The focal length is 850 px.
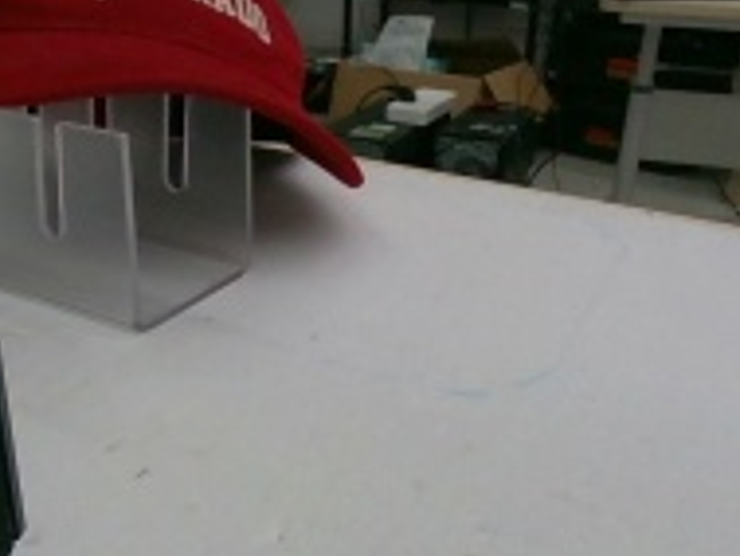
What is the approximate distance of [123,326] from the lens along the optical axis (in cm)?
27.9

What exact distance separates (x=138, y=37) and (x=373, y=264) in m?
0.128

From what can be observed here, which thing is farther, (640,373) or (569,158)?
(569,158)

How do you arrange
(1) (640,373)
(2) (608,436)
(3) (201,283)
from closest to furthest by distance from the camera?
(2) (608,436) → (1) (640,373) → (3) (201,283)

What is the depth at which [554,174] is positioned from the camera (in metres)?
2.724

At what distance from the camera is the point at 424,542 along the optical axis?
192mm

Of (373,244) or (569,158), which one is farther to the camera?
(569,158)

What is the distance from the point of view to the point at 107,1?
0.347m

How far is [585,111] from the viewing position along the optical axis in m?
2.904

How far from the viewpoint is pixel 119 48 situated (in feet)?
1.062

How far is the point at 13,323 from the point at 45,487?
0.095m

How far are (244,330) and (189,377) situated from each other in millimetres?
34

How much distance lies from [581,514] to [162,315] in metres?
0.154

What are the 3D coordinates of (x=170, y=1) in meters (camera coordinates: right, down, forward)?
(-0.082, -0.112, 0.351)

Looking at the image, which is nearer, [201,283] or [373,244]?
[201,283]

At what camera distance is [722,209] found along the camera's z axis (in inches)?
97.30

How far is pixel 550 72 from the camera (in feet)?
9.621

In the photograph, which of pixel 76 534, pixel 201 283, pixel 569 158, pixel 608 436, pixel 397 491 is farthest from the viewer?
pixel 569 158

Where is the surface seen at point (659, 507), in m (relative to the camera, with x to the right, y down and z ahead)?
(0.071, 0.056, 0.209)

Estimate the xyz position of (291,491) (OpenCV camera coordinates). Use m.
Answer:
(-0.020, 0.053, 0.207)

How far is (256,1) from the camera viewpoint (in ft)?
1.299

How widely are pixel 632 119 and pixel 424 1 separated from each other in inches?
66.28
